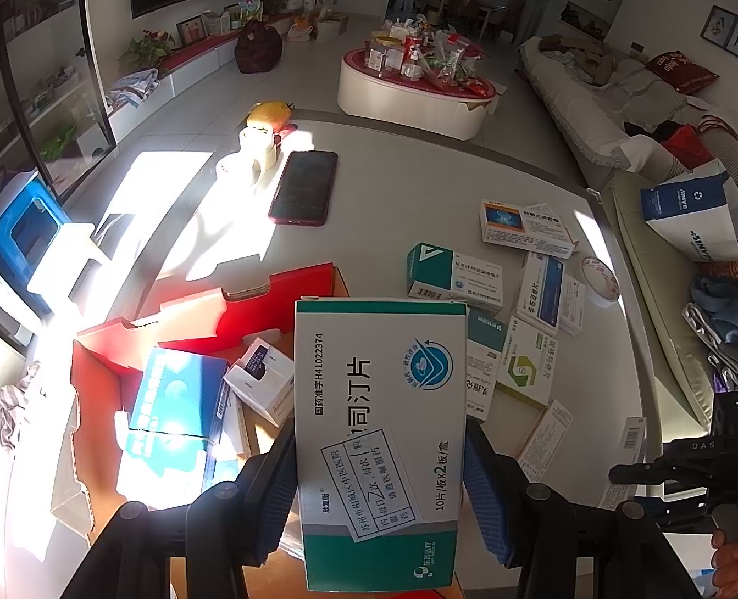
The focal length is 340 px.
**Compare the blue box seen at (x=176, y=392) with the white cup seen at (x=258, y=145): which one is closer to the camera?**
the blue box

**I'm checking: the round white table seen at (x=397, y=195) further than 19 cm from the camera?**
yes

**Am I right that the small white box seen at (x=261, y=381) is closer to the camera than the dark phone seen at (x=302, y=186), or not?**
yes

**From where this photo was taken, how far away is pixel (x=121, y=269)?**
94.3 cm

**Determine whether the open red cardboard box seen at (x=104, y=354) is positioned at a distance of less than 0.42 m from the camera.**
yes

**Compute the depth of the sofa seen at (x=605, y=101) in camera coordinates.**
167.5 cm

